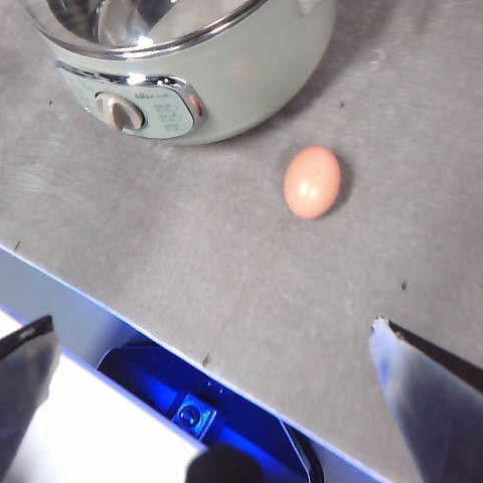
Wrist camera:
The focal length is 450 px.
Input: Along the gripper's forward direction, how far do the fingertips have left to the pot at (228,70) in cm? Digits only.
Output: 22.3
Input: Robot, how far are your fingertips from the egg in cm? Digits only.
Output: 23.6
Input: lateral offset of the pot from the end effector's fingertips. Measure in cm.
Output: right by 0.9
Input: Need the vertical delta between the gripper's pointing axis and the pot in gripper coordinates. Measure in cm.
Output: up by 6.8
